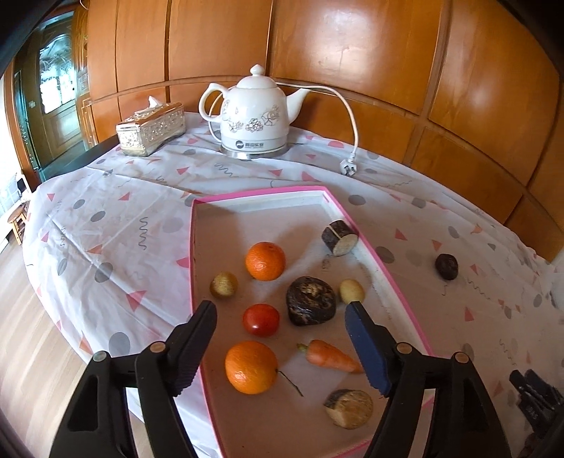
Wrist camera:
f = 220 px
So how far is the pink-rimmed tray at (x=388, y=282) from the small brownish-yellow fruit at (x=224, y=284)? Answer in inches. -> 6.2in
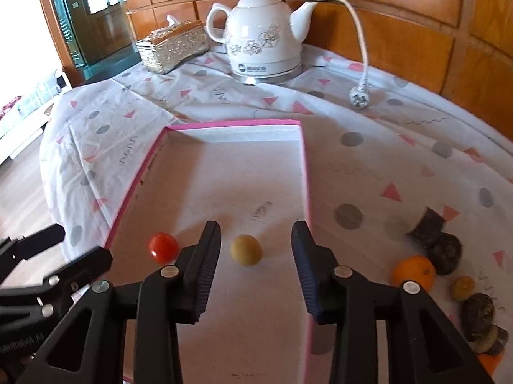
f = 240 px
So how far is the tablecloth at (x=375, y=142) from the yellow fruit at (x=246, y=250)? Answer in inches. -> 8.5in
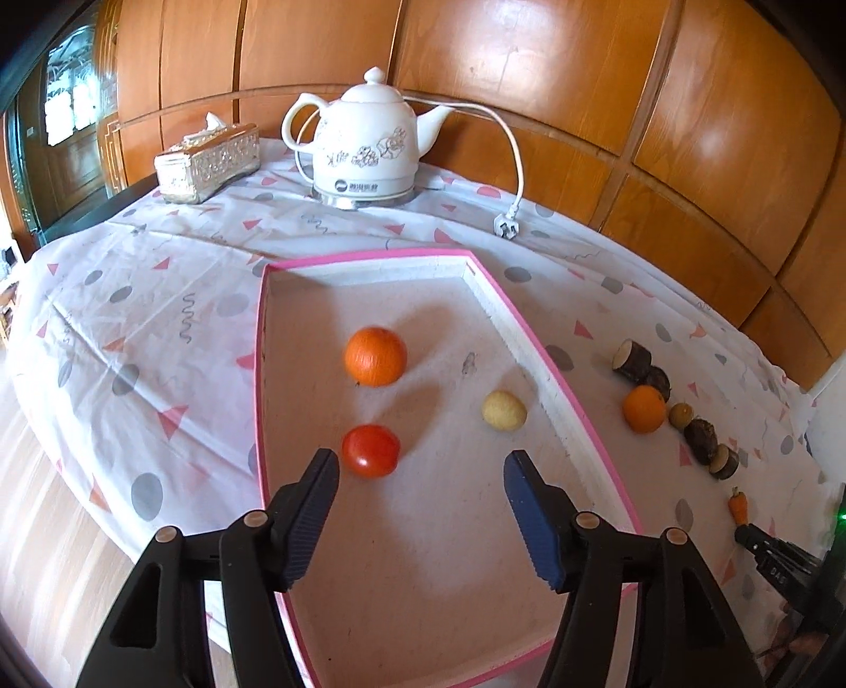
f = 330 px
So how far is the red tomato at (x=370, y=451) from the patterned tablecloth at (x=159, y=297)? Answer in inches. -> 10.4in
